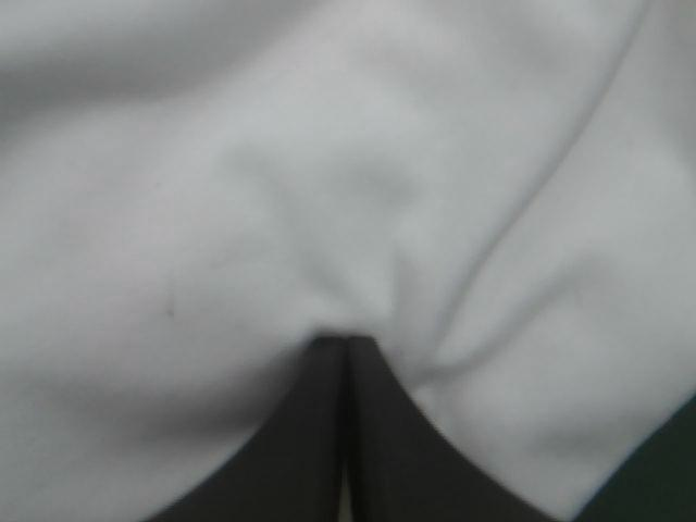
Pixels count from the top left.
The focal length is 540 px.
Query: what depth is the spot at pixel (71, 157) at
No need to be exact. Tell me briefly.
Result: Depth: 108 mm.
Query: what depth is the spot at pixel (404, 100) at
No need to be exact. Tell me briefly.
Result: Depth: 123 mm.
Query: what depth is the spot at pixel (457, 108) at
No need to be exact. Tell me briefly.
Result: Depth: 127 mm.
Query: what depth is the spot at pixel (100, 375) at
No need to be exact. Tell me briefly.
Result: Depth: 107 mm.
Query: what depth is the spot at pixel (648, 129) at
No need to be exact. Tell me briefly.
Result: Depth: 141 mm.
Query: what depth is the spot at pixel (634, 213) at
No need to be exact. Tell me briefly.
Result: Depth: 137 mm.
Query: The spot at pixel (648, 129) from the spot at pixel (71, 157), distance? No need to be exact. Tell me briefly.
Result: Straight line: 138 mm.
